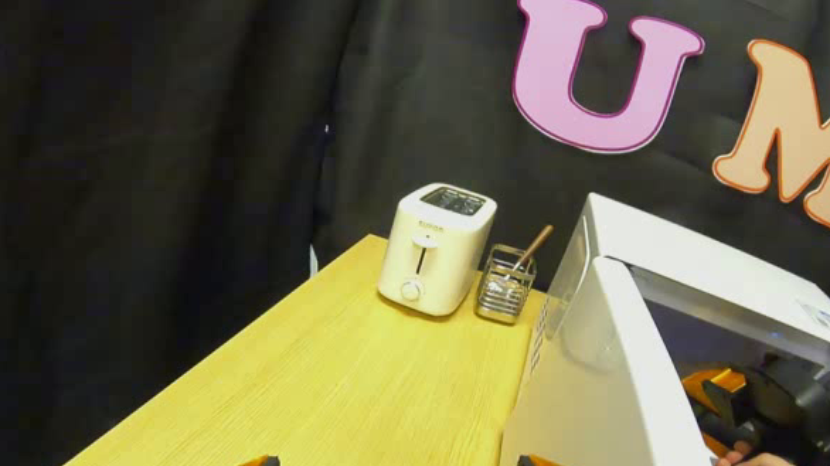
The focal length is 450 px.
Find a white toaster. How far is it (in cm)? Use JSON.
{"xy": [438, 225], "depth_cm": 58.9}
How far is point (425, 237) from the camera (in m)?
0.60
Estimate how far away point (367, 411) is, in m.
0.45
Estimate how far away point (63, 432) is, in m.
0.47
